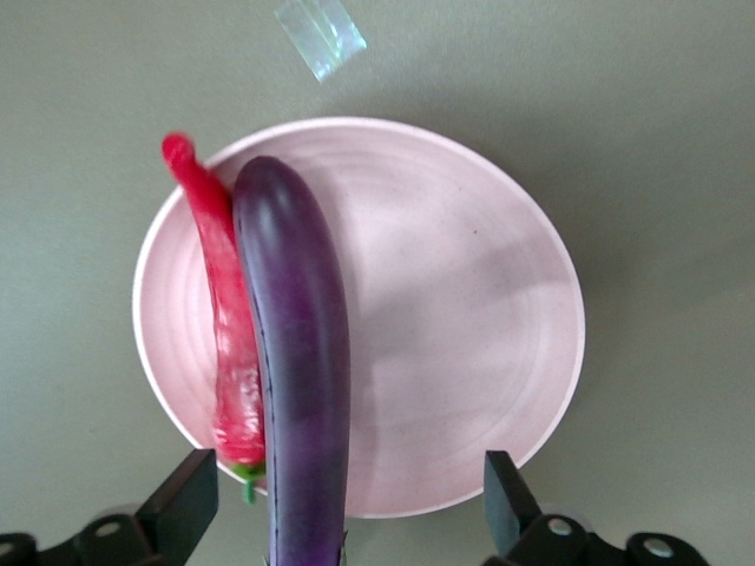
Prompt: Check whether the end effector's approach axis comes within 4 centimeters of the long purple eggplant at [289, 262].
Response: Nope.

Prompt: Robot, how far forward along the tool axis is the long purple eggplant from your fingertips in centimeters? Reply in plain English.
Response: Looks like 1.2 centimeters.

Prompt: Please report the distance between the fingertips and the pink plate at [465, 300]. Measure in centimeters. Reply in plain English.
Response: 8.5 centimeters from the fingertips.

